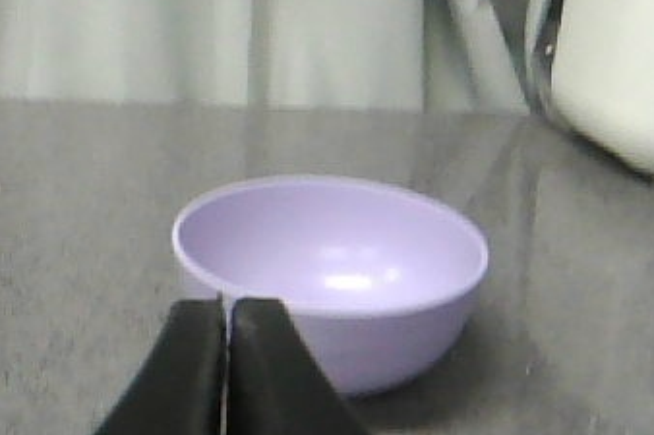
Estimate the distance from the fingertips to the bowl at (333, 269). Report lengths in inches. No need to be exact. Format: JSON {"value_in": 14}
